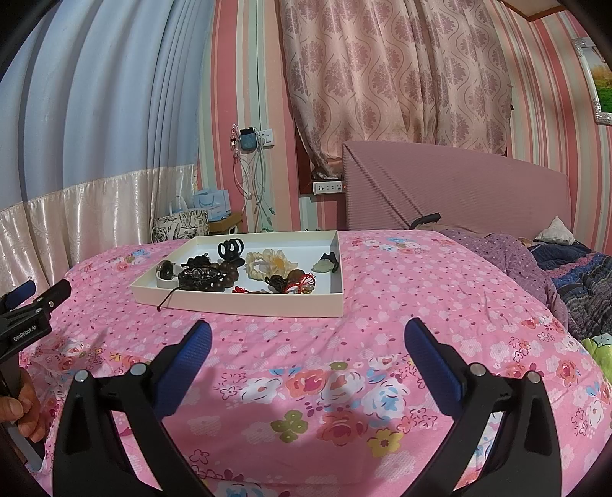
depth from camera for the point at (268, 436) Answer: 130 millimeters
Taking the tray at (245, 304) as the reference, how far behind it is the point at (223, 99) in depth? Answer: 729 millimeters
What's the z-distance of the point at (127, 197) from the camera? Answer: 624 millimeters
How much extra depth does the point at (482, 199) have over the point at (190, 236)? Answer: 186 millimeters
How far is the point at (414, 190) from me, looking through this camera? Answer: 1036 millimeters
Q: distance between the point at (127, 197) and the tray at (245, 304)? Answer: 690 millimeters
What's the range from the camera to the point at (274, 312)? Answer: 279 millimeters
